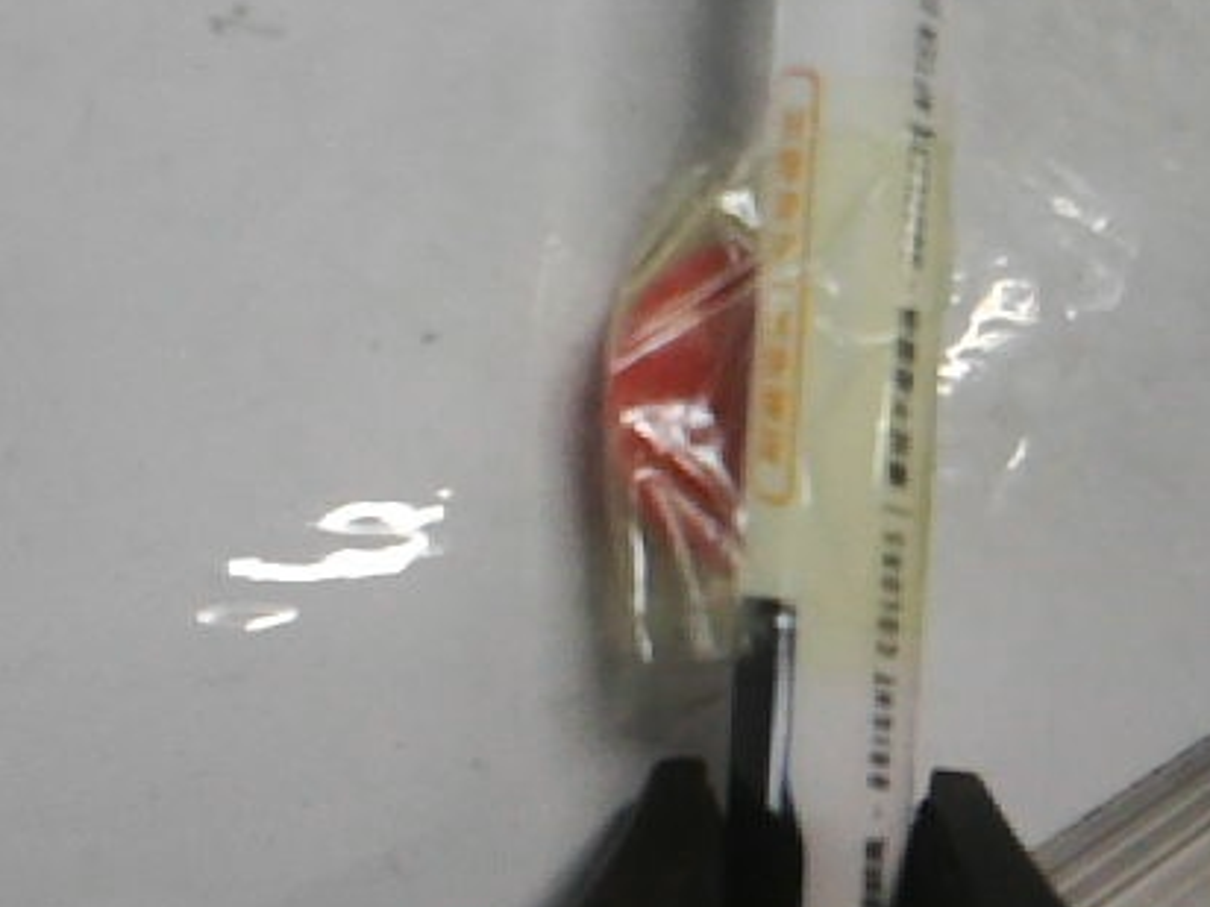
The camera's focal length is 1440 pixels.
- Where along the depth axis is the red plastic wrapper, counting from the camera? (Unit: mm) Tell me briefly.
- 123 millimetres, roughly.
